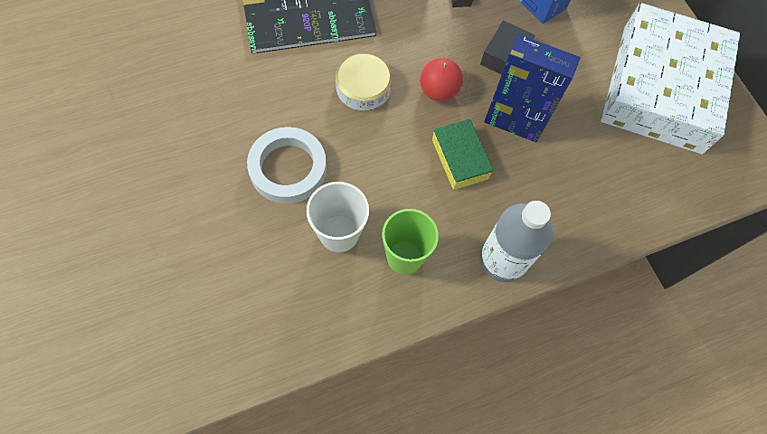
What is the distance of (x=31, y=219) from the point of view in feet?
2.804

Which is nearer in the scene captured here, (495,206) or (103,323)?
(103,323)

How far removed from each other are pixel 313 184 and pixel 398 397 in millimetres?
737

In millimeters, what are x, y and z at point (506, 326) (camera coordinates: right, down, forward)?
(299, 266, 1499)

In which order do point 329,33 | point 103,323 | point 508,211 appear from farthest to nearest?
1. point 329,33
2. point 103,323
3. point 508,211

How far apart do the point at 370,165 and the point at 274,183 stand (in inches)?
5.65

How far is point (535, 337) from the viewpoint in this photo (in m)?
1.493

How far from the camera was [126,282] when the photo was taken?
827 mm

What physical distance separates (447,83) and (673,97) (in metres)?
0.331

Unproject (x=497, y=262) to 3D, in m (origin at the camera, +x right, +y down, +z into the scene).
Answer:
(0.148, 0.059, 0.799)

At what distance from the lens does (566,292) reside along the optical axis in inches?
60.58

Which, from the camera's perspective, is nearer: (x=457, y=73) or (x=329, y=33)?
(x=457, y=73)

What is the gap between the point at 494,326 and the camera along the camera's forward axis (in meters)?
1.498

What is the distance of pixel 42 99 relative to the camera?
92.6cm

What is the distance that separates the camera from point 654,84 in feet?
2.991

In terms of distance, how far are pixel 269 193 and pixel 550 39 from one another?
52.4cm

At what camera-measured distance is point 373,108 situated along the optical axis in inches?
36.84
